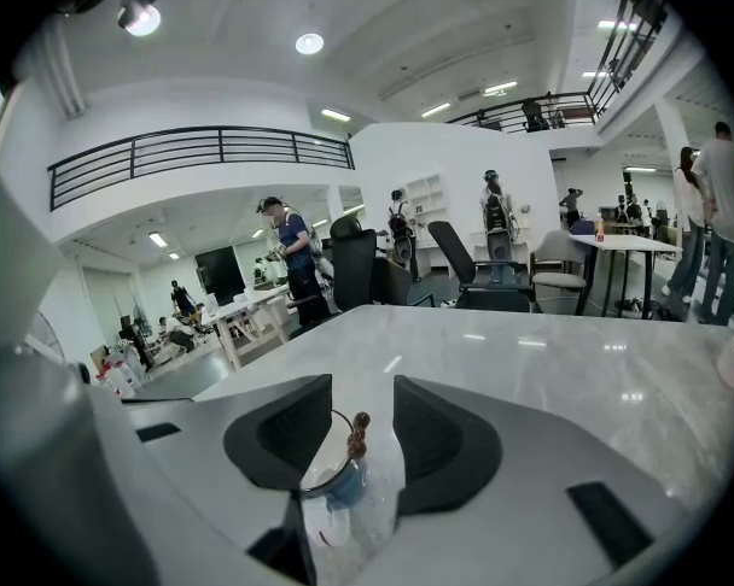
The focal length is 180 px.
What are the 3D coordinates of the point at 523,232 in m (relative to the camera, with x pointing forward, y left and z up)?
(2.233, -2.402, 0.936)

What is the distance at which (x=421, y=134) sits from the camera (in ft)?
8.746

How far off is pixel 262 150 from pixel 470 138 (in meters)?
3.708

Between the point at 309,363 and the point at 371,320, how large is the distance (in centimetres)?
21.1

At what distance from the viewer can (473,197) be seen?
2.557m

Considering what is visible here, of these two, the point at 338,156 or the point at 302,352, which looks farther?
the point at 338,156

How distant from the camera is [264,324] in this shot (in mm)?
2852

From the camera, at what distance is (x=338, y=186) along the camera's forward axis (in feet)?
12.322

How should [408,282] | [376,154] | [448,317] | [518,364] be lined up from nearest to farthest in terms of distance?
[518,364]
[448,317]
[408,282]
[376,154]

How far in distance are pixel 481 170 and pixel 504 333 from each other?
128.73 inches

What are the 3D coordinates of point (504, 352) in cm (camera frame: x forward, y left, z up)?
(26.1, -23.3, -10.2)

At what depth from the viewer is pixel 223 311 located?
3.562 ft

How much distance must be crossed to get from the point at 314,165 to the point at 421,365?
4283 millimetres

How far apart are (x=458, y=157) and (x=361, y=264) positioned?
2964 millimetres

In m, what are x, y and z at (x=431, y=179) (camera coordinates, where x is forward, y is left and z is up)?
(2.871, -1.160, 2.046)

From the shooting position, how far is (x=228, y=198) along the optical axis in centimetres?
262.9

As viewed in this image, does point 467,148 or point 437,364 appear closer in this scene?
point 437,364

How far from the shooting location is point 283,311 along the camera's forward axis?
2785 mm

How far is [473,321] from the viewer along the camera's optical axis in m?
0.372

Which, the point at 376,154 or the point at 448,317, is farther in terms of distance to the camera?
the point at 376,154

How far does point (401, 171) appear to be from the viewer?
3.252 meters

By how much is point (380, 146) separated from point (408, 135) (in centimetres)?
70.4

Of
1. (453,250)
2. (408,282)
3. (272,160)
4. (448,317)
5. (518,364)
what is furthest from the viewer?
(272,160)
